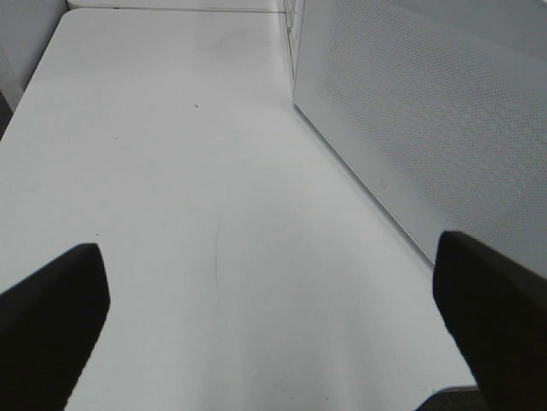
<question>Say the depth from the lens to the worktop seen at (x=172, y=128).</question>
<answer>515 millimeters.</answer>
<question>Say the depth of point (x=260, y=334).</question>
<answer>359 millimeters.</answer>
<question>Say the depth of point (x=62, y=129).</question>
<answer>506 millimeters.</answer>
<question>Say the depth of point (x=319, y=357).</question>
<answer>349 millimeters.</answer>
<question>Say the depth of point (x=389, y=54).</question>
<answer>354 millimeters.</answer>
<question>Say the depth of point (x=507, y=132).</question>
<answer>282 millimeters.</answer>
